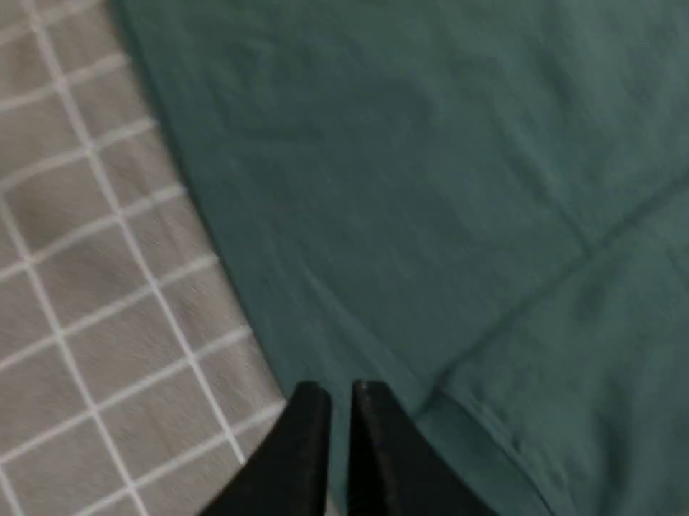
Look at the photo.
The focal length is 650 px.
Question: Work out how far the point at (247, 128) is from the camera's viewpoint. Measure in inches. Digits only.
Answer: 12.3

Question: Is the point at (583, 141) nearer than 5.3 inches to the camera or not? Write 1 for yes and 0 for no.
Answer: 0

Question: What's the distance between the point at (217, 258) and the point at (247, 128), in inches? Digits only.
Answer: 2.6

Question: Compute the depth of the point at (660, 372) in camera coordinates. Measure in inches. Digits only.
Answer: 11.6

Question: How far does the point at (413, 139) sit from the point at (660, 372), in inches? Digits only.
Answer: 6.1

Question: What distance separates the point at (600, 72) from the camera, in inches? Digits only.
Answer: 12.6

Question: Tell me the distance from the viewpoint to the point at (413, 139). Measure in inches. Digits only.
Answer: 12.3

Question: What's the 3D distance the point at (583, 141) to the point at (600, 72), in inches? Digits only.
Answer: 1.5

